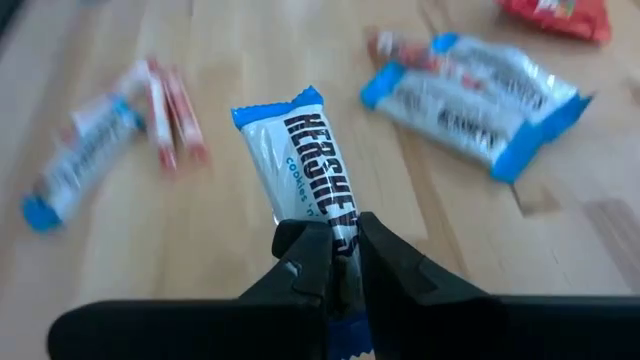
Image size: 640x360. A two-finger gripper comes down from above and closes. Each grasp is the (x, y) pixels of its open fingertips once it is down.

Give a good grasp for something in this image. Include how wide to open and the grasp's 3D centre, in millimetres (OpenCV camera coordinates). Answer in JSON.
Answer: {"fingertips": [[99, 93], [125, 173]], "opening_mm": 85, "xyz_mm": [-138, -32, 214]}

